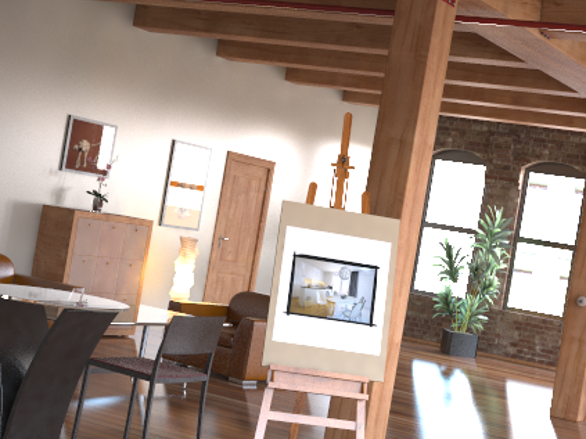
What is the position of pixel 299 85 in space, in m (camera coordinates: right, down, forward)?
(0.10, -1.69, 15.52)

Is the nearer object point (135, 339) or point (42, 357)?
point (42, 357)

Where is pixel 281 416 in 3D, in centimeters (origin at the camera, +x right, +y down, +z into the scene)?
(-6, 108, 677)

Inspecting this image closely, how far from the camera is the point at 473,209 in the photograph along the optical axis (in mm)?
17574

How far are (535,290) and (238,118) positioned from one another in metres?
5.18

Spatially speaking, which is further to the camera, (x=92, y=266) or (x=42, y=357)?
(x=92, y=266)

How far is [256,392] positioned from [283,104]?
5.80m

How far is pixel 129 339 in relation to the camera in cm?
1249

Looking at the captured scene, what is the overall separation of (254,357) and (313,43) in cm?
308

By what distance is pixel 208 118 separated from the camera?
14009mm

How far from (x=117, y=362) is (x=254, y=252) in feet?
31.8

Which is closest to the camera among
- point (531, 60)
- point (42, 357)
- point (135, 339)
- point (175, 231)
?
point (42, 357)

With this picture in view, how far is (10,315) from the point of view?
604 cm

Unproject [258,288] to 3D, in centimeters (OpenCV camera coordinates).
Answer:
(-42, 86, 1538)

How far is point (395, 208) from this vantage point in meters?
7.70

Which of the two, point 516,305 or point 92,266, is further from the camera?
point 516,305

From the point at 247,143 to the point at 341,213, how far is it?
25.4 feet

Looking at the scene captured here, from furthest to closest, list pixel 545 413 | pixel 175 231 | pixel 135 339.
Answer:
pixel 175 231 → pixel 135 339 → pixel 545 413

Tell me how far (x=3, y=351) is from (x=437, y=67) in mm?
3341

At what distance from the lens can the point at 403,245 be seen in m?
7.75

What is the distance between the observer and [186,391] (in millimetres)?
9709

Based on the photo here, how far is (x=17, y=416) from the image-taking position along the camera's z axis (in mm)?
5842

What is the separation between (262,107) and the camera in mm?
14888
